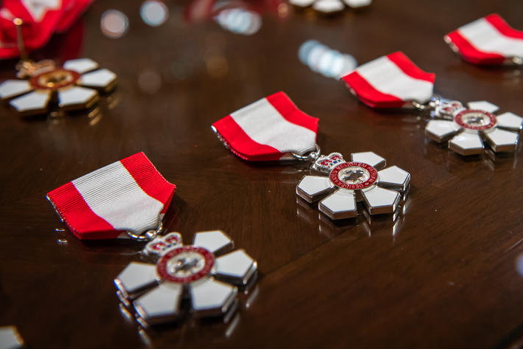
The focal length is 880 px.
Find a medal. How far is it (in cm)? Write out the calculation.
Position in the image: (141, 220)
Endpoints: (79, 178), (232, 311)
Size in pixels = sqrt((232 - 79)^2 + (311 - 178)^2) = 203 px
Actual size ≈ 5.8 cm
Depth = focal length * actual size / size in pixels = 880 * 5.8 / 203 = 25.1 cm
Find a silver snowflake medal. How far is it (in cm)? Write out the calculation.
Position in the image: (186, 277)
Endpoints: (117, 294), (256, 263)
Size in pixels = sqrt((256 - 117)^2 + (294 - 263)^2) = 142 px
Actual size ≈ 3.9 cm
Depth = focal length * actual size / size in pixels = 880 * 3.9 / 142 = 24.2 cm
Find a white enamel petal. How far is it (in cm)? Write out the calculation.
Position in the image: (160, 303)
Endpoints: (139, 315), (181, 291)
Size in pixels = sqrt((181 - 139)^2 + (315 - 291)^2) = 48 px
Actual size ≈ 1.3 cm
Depth = focal length * actual size / size in pixels = 880 * 1.3 / 48 = 23.8 cm
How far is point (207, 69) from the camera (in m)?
0.37
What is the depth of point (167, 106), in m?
0.34
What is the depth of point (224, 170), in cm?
29.1
